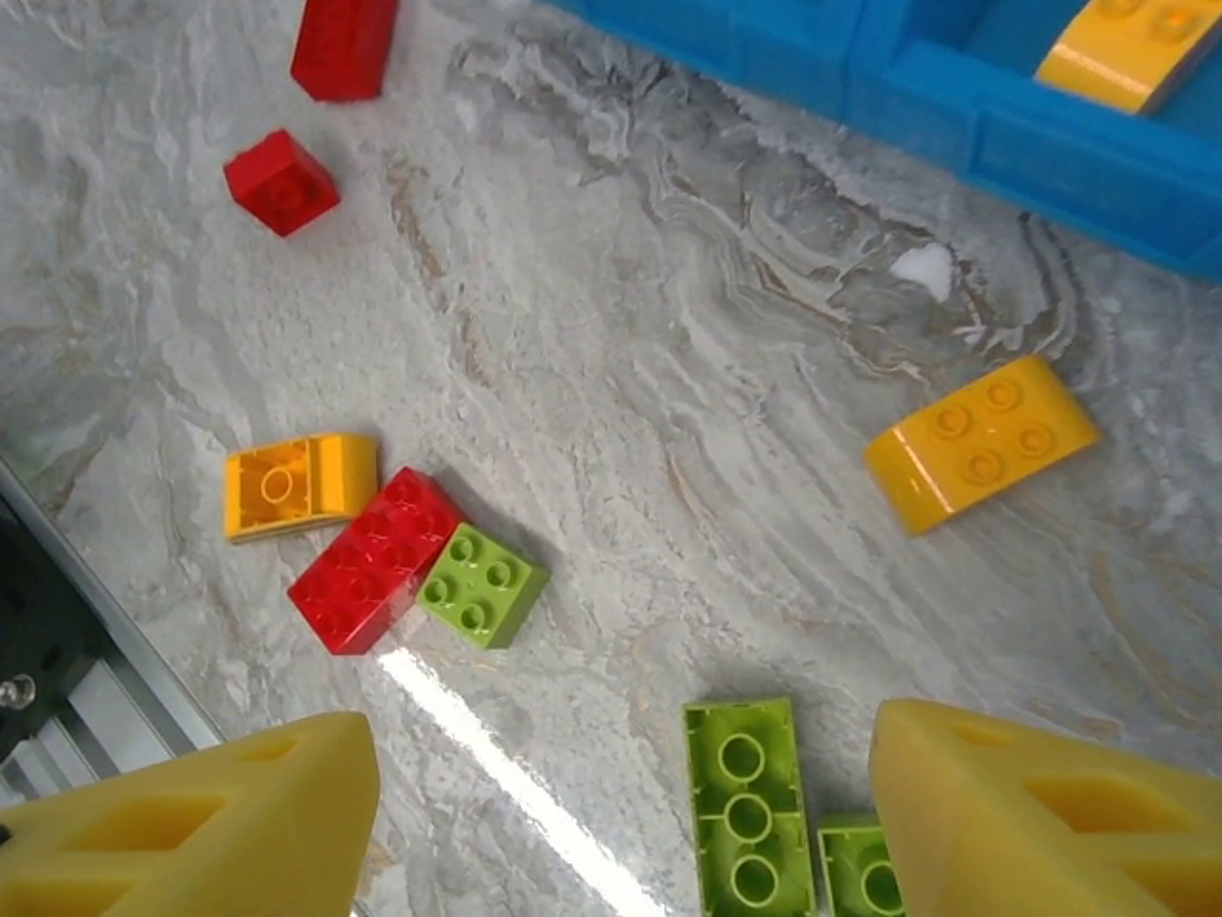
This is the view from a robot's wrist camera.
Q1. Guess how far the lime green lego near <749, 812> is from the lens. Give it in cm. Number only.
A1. 21.2

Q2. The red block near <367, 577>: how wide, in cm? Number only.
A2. 3.4

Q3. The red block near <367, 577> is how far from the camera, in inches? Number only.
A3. 10.1

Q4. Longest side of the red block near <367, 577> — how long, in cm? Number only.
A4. 6.4

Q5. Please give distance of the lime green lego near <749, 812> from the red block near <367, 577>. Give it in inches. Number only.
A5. 5.7

